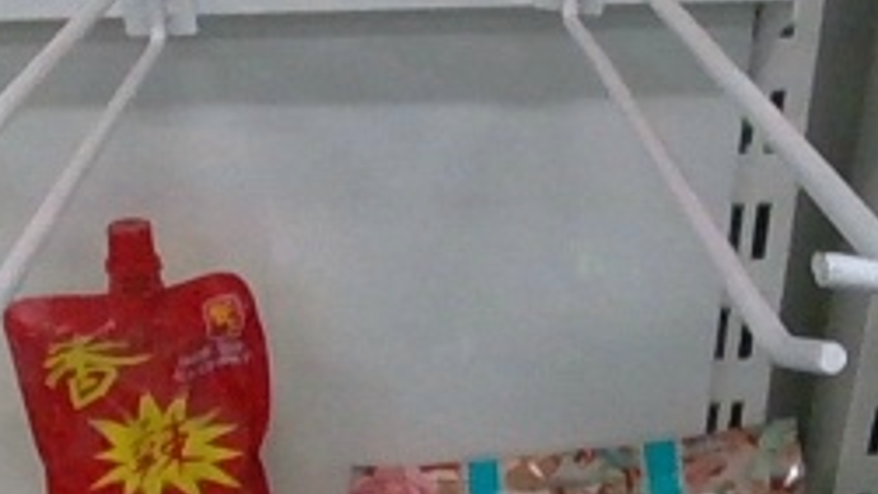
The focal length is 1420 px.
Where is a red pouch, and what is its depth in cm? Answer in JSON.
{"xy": [138, 376], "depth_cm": 54.6}
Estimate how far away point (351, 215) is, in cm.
56.8
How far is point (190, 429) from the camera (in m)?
0.56
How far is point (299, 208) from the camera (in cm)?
56.4
